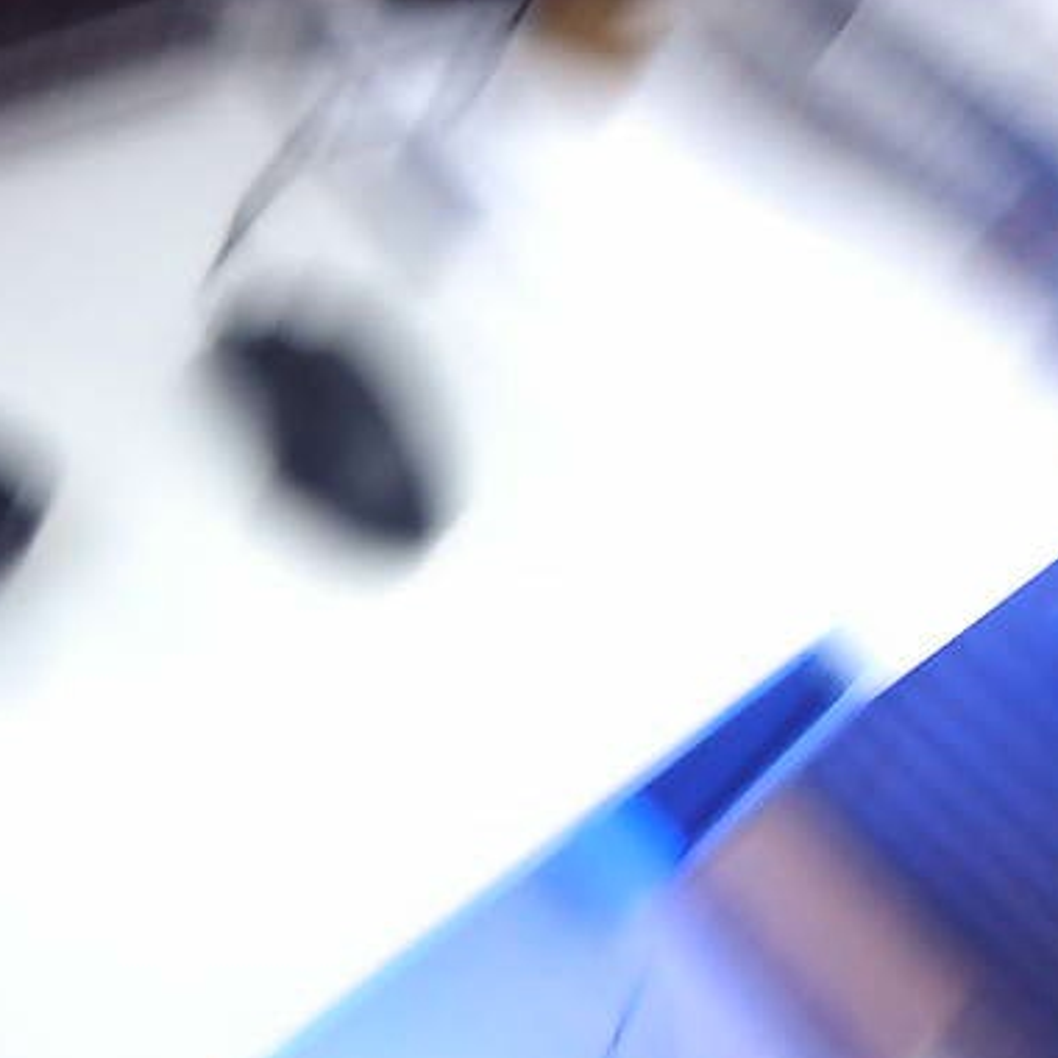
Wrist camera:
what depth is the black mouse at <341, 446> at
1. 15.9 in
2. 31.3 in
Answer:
1
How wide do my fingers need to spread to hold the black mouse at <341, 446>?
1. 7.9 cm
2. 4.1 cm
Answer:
2
